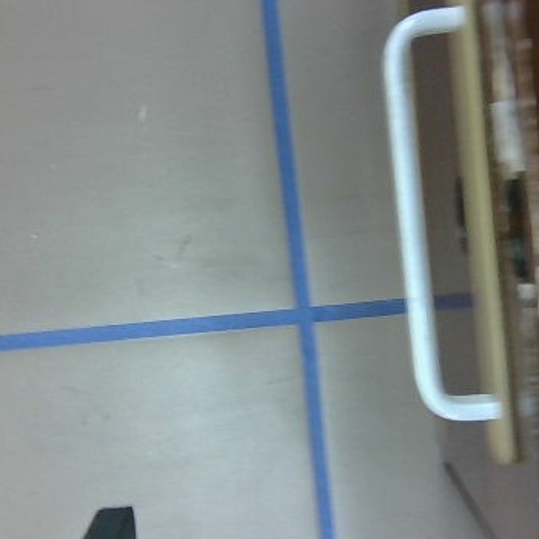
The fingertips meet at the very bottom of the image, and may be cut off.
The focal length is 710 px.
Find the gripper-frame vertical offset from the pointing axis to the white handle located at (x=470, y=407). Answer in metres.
Down 0.026 metres.
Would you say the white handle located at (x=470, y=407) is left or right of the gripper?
Right.
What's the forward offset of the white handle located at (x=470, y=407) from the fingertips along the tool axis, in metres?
0.160 metres.
